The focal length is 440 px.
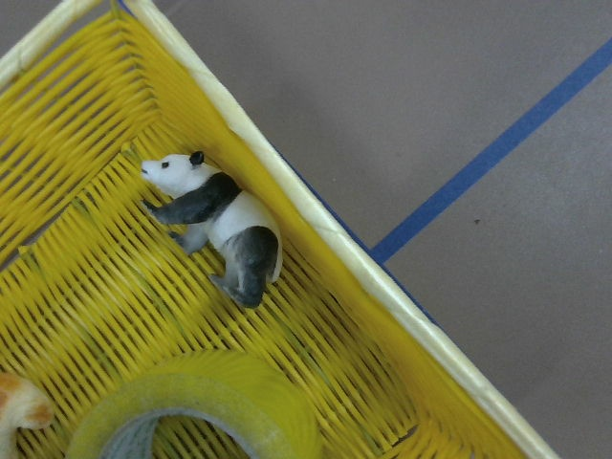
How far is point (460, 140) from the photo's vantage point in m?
0.237

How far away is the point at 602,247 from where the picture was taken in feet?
0.741

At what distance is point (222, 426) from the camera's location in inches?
7.30

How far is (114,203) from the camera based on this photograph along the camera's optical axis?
0.246m

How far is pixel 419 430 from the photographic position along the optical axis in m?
0.215

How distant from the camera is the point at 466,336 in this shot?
231mm

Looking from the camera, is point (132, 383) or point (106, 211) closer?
point (132, 383)

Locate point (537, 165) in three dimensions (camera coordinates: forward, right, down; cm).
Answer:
(23.2, 12.2, -3.3)

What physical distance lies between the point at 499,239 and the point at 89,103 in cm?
22.3

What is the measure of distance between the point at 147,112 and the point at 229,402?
0.513 feet

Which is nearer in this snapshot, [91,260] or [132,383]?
[132,383]

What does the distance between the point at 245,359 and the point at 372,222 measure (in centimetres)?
9.8

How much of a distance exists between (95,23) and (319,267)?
0.508 ft

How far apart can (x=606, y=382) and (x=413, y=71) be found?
0.190 meters

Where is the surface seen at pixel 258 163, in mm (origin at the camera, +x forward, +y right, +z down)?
(181, -20, -27)

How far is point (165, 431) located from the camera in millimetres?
239

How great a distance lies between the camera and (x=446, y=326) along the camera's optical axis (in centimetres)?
23.2

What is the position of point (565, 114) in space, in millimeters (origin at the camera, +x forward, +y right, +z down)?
(232, 136, -60)

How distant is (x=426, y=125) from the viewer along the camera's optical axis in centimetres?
24.0

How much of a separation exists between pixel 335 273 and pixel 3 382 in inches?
7.05
